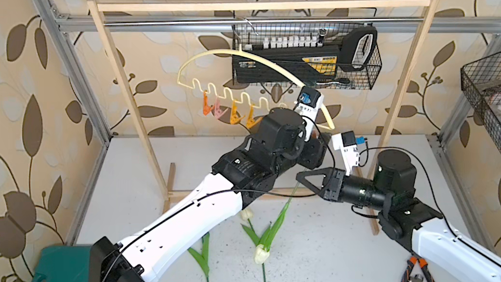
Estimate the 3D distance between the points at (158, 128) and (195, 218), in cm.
81.7
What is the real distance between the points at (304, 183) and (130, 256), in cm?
39.9
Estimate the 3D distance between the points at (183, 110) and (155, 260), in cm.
80.3
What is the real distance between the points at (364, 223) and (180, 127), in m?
0.687
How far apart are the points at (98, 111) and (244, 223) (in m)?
0.625
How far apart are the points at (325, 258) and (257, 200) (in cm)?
48.0
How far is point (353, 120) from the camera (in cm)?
121.1
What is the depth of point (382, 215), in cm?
64.6
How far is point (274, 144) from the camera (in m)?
0.546
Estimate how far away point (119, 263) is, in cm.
50.4
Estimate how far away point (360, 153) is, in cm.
72.3
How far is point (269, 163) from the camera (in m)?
0.564
